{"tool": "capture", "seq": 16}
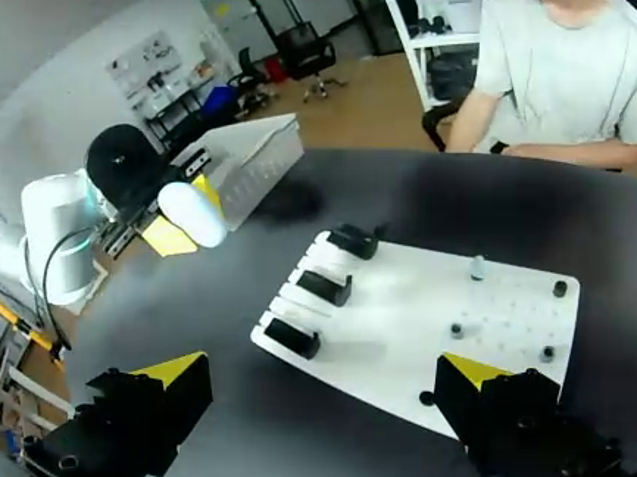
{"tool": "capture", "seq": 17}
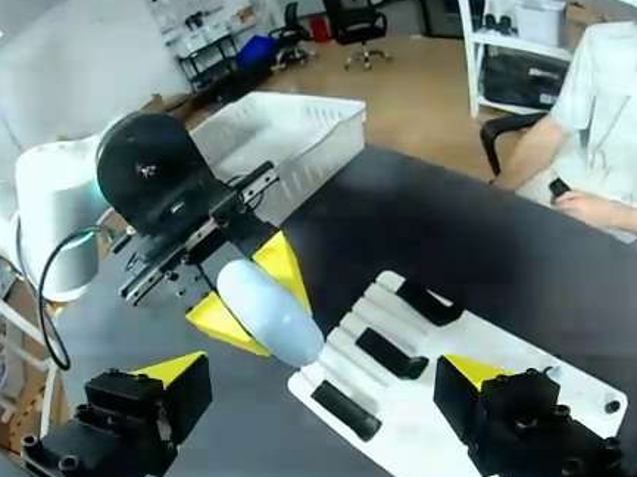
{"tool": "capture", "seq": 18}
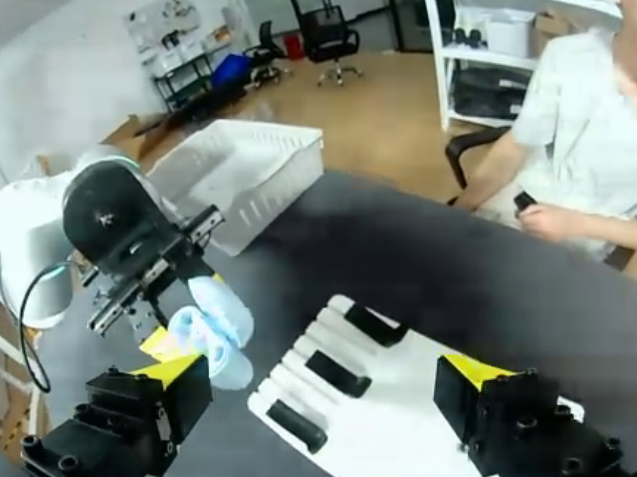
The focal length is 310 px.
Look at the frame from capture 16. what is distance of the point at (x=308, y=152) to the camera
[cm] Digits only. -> 59
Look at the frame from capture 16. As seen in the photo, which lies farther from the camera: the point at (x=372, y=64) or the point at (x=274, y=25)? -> point at (x=274, y=25)
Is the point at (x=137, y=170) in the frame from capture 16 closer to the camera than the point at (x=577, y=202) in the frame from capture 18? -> yes
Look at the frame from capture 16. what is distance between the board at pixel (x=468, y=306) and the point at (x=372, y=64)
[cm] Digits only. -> 390
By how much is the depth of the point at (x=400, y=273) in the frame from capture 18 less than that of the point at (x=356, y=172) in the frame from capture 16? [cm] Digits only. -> 12
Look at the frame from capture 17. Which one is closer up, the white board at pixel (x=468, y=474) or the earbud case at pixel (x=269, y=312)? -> earbud case
